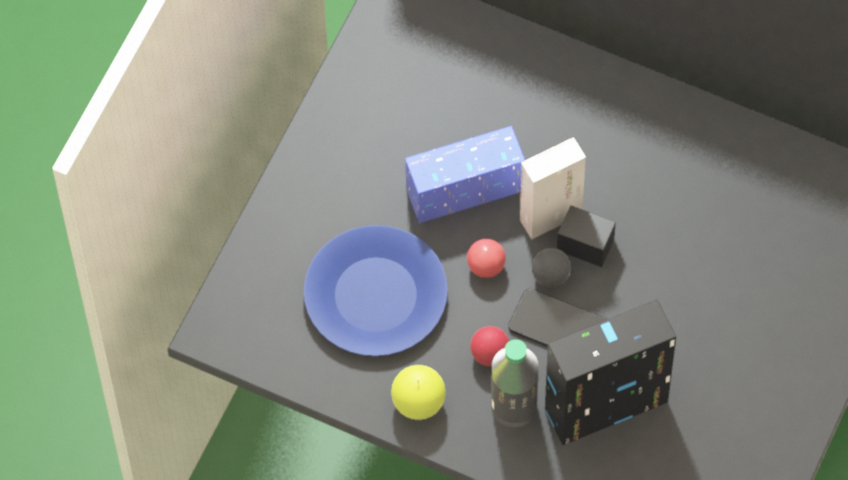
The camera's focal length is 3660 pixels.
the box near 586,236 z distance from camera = 527 cm
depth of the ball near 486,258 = 527 cm
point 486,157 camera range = 529 cm
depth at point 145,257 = 537 cm
